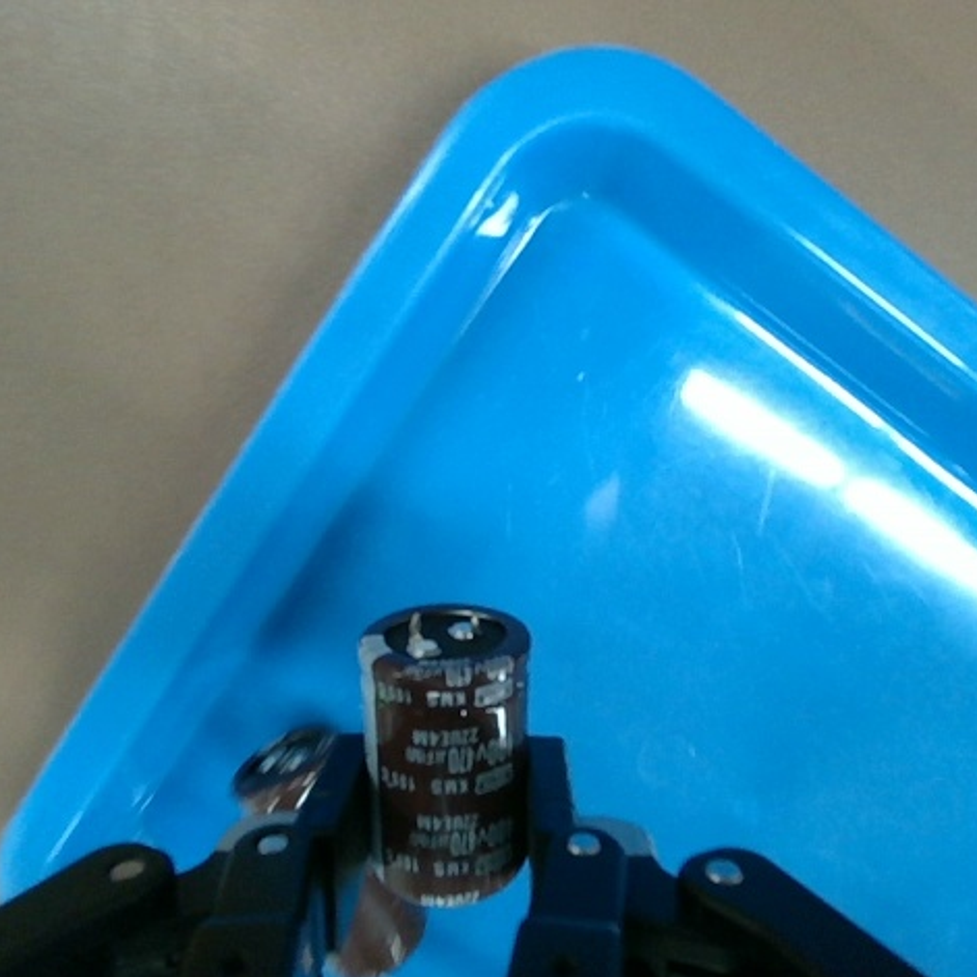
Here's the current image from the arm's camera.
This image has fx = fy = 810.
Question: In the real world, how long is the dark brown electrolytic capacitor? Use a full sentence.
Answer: In the real world, the longest dimension of the dark brown electrolytic capacitor is about 0.053 m.

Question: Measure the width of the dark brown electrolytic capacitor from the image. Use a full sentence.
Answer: Measured across, the dark brown electrolytic capacitor comes to 0.028 m.

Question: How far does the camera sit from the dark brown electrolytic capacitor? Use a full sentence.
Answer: The distance between the lens and the dark brown electrolytic capacitor is 0.134 m.

